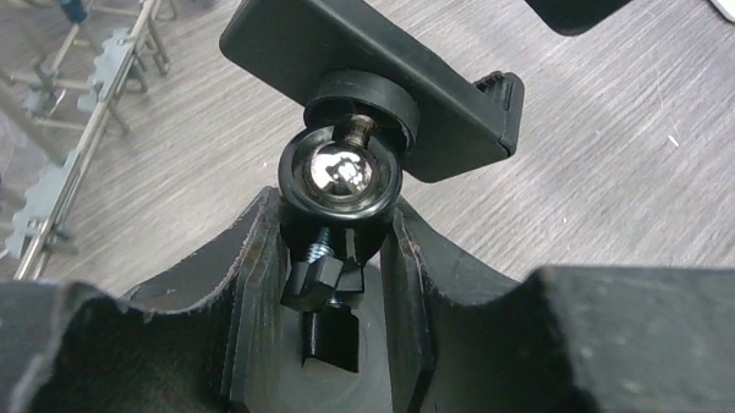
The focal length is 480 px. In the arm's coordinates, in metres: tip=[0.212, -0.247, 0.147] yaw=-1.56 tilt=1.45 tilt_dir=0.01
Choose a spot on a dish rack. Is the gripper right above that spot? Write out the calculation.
Dish rack: pixel (70, 83)
Spot straight below the gripper: (333, 203)
Error right in the picture ~ -0.146 m
Error up in the picture ~ 0.110 m
Picture right, in the arm's axes = (cos(yaw), sin(yaw)) = (cos(-1.56), sin(-1.56)) = (0.011, -1.000)
Picture up, in the arm's axes = (-sin(yaw), cos(yaw)) = (1.000, 0.011)
Move = error right * picture right + error up * picture up = -0.146 * (0.011, -1.000) + 0.110 * (1.000, 0.011) = (0.108, 0.147) m
New position = tip + move = (0.212, -0.247) + (0.108, 0.147) = (0.320, -0.100) m
Length of the move = sqrt(0.108**2 + 0.147**2) = 0.182 m
Lined up (within 0.02 m)? 0.182 >= 0.02, so no
